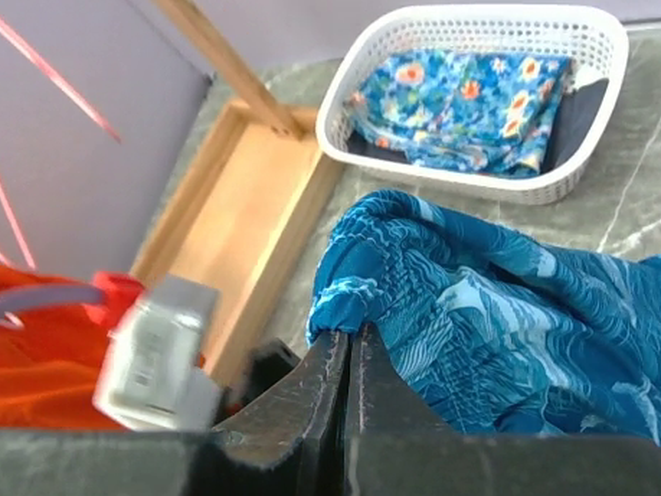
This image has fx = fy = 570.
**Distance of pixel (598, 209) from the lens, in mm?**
Around 602 millimetres.

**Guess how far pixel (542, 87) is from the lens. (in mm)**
Roughly 652 millimetres from the viewpoint.

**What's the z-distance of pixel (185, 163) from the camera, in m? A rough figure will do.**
It's about 0.99 metres away.

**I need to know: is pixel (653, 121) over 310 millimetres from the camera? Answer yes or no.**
yes

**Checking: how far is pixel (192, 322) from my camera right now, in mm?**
208 millimetres from the camera.

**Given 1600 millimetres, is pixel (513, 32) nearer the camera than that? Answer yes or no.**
yes

